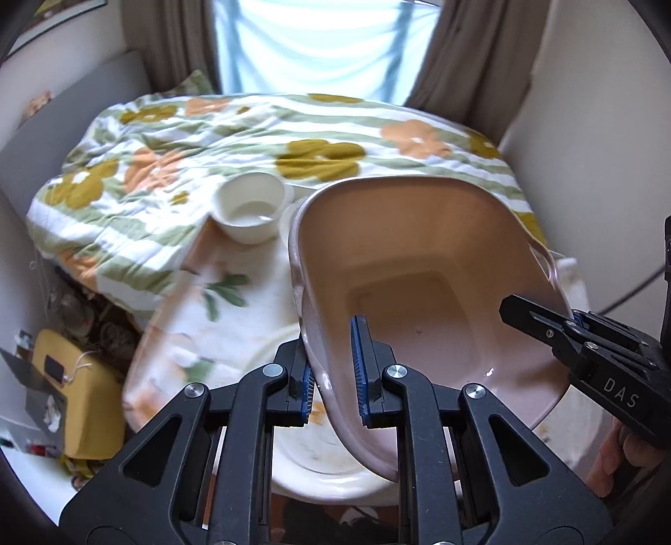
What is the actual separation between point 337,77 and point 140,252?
1.288 metres

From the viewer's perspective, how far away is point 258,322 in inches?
11.48

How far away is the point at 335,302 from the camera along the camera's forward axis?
15.1cm

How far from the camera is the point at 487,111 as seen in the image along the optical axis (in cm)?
104.5

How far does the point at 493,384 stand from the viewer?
0.129 m

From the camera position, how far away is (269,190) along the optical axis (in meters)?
0.375

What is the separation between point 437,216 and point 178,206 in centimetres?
71.3

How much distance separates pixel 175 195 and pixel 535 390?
2.812ft

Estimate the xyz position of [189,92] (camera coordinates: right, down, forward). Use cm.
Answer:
(-83.1, -93.1, 106.8)

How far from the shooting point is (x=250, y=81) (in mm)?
1204

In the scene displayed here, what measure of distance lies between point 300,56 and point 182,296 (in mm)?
1393

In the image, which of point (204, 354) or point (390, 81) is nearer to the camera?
point (204, 354)

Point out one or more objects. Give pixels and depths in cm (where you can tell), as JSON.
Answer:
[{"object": "yellow box", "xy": [76, 390]}, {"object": "small white bowl", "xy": [252, 214], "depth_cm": 38.6}, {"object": "flowered quilt", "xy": [210, 138], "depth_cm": 79.5}, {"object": "pale pink baking dish", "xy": [420, 273], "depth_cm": 17.1}]

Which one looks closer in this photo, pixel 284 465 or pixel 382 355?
pixel 382 355

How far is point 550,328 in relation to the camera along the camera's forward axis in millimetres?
97

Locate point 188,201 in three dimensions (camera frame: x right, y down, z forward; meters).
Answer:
(-0.422, -0.159, 0.641)

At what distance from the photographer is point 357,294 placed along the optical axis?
0.517ft

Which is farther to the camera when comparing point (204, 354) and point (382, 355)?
point (204, 354)
